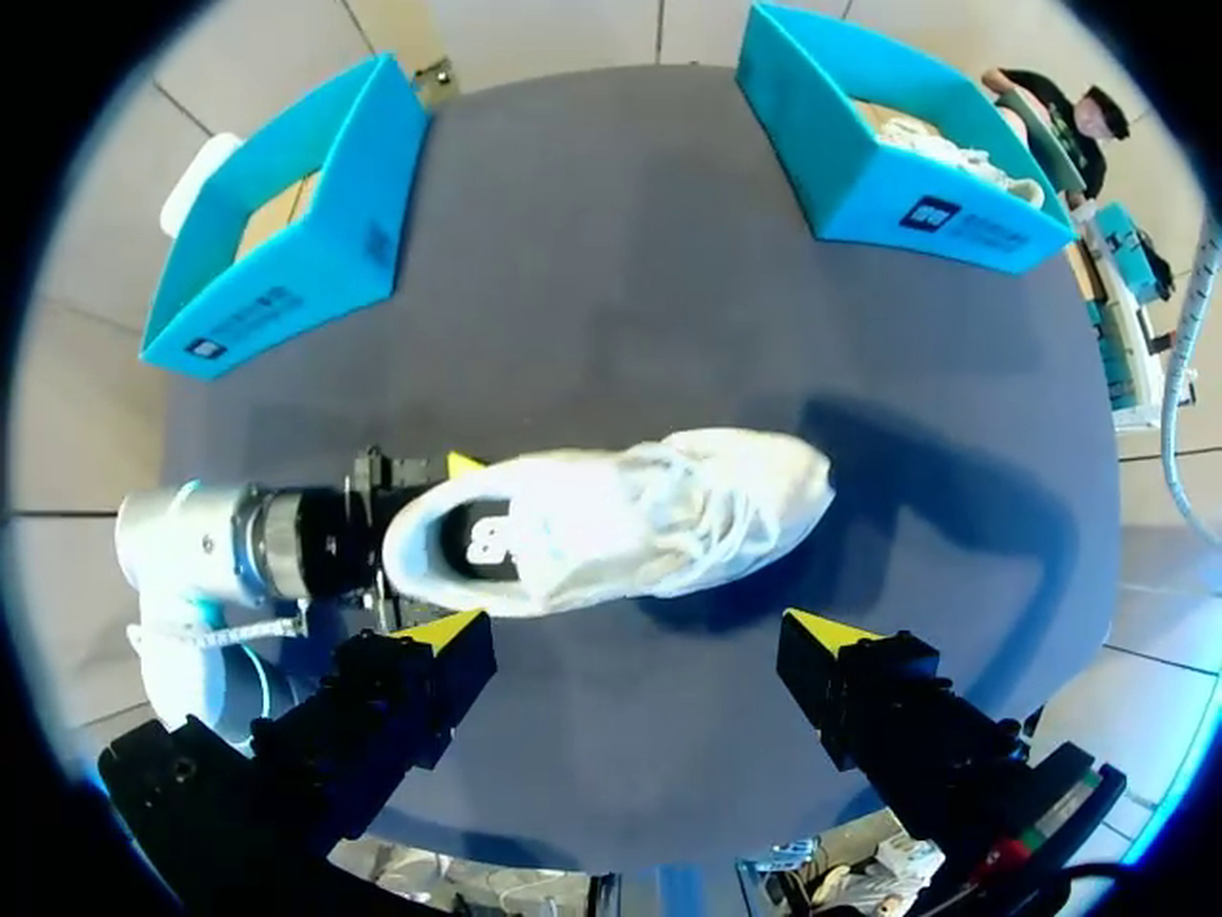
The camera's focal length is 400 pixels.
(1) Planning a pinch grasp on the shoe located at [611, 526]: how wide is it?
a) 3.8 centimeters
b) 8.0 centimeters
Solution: b
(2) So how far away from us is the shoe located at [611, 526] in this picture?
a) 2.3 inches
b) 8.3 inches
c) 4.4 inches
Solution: b
